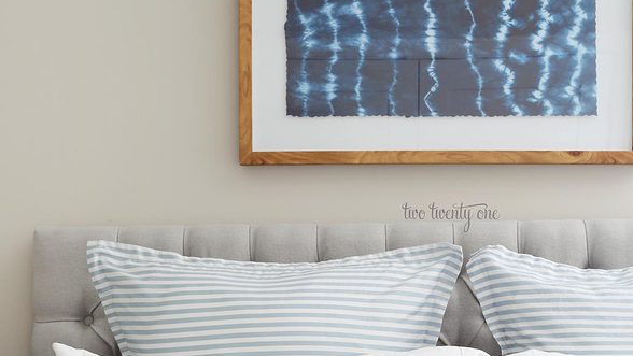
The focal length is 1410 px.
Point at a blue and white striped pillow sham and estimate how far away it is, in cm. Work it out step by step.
Position in the image: (269, 304)
Opposite edges: (103, 304), (448, 298)
Size in the image = sqrt((448 - 103)^2 + (304 - 298)^2) = 345 px
True size ≈ 61.0 cm
Distance from the camera = focal length * true size / size in the image = 1410 * 61.0 / 345 = 249.3 cm
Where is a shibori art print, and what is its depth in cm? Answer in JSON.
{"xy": [442, 5], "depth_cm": 268.5}
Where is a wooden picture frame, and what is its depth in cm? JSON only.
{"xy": [441, 155], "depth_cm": 270.0}
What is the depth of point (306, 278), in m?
2.511
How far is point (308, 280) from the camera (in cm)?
250.2
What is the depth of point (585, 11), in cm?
269.2
